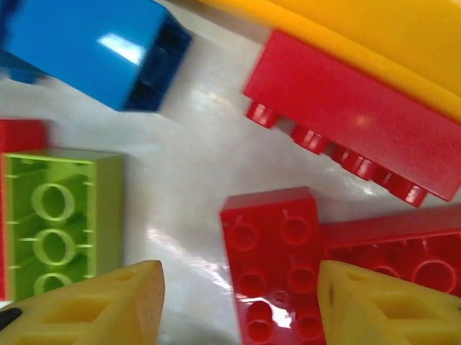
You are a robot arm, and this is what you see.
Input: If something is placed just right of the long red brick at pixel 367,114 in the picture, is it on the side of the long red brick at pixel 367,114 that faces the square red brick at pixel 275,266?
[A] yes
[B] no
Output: [B] no
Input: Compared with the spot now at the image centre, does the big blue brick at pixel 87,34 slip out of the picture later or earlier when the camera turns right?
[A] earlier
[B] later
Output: [A] earlier
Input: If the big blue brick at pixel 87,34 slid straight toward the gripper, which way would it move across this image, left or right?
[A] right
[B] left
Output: [A] right
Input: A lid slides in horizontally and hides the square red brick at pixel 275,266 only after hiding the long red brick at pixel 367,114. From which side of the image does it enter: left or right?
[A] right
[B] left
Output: [A] right
